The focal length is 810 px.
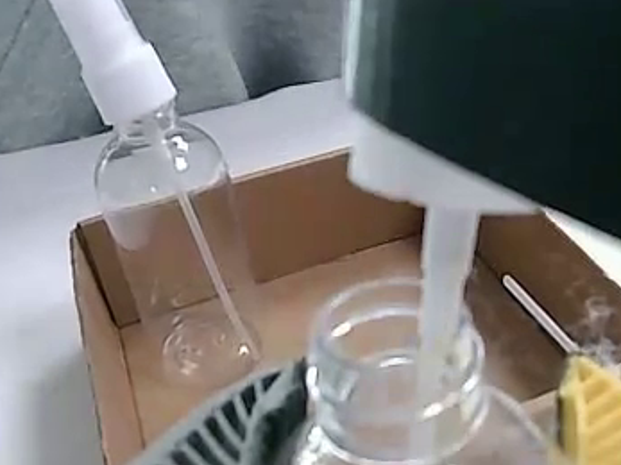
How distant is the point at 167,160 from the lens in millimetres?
281

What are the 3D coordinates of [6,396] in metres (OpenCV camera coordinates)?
(-0.118, 0.064, 0.332)

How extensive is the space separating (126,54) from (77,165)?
0.746 feet

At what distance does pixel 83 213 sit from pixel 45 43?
102mm

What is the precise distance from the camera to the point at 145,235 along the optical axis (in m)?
0.293

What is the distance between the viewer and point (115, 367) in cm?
31.6

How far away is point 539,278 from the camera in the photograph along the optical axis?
30.6cm

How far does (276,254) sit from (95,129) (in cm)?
19.7

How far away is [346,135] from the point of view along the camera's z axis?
1.526 feet

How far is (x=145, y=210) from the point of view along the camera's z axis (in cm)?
28.7

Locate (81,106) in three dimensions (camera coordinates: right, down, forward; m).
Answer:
(-0.134, -0.074, 0.493)

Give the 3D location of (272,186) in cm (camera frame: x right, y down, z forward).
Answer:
(-1.6, -2.0, 34.9)

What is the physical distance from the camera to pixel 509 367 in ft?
0.991

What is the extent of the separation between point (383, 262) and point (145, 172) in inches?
5.01

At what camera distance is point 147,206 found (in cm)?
28.6

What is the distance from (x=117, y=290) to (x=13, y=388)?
0.055 m

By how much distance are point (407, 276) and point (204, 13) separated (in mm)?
211

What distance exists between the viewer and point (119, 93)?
26.7 centimetres
